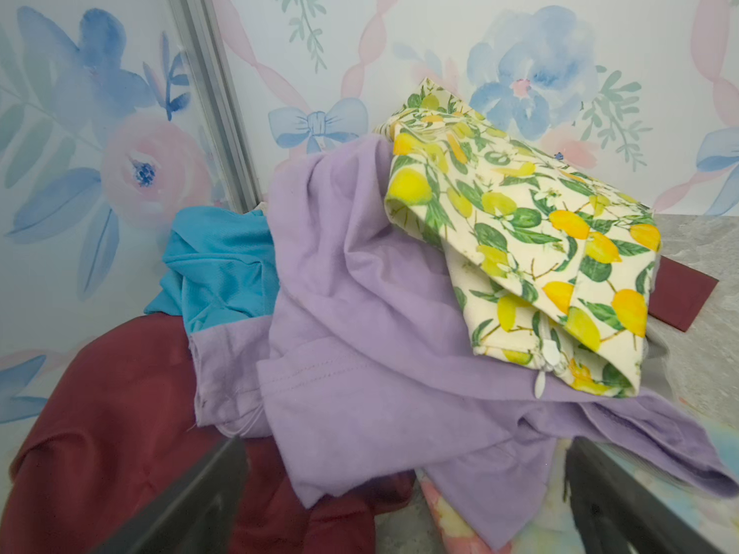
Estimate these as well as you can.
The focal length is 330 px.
The off-center distance of the lavender cloth at [373, 389] from the gripper centerline is 14 millimetres to the left.
The axial distance from the jaws to the lavender cloth at [373, 389] is 61 millimetres.
